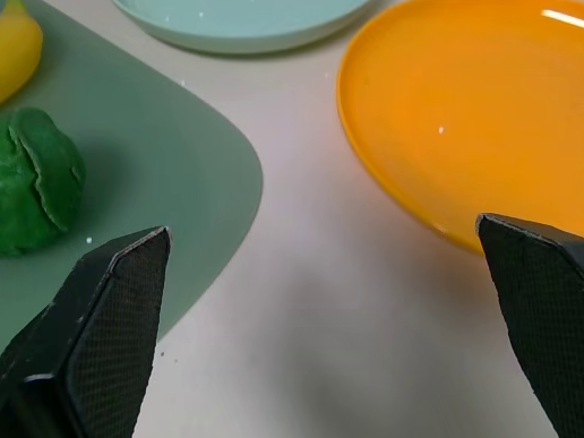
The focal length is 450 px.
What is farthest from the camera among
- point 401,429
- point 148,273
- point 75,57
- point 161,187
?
point 75,57

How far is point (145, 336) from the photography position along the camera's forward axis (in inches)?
3.29

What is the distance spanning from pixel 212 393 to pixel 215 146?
12.0 centimetres

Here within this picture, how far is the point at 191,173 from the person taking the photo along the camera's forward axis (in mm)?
216

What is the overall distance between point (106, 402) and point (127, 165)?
6.63 inches

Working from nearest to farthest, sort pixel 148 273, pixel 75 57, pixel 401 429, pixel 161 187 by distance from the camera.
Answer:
pixel 148 273, pixel 401 429, pixel 161 187, pixel 75 57

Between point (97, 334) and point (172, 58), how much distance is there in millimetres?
241

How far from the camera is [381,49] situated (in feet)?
0.848

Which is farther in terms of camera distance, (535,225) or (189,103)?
(189,103)

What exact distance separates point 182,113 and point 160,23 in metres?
0.064

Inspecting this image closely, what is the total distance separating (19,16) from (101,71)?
5.1 cm

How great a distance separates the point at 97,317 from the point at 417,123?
20.5 cm

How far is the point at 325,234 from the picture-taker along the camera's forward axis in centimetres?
20.0

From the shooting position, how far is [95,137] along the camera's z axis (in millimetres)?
227

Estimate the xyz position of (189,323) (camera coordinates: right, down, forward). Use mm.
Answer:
(-40, 41, 174)

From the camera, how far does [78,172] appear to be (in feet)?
0.561

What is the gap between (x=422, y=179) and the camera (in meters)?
0.212

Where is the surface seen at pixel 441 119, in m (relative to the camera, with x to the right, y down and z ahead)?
(0.080, -0.053, 0.237)

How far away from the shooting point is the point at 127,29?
28.7 cm

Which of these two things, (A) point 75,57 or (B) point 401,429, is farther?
(A) point 75,57

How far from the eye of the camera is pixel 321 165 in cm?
22.2

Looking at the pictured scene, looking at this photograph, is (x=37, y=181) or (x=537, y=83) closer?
(x=37, y=181)

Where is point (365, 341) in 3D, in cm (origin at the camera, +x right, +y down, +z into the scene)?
(2.8, 4.7, 17.3)
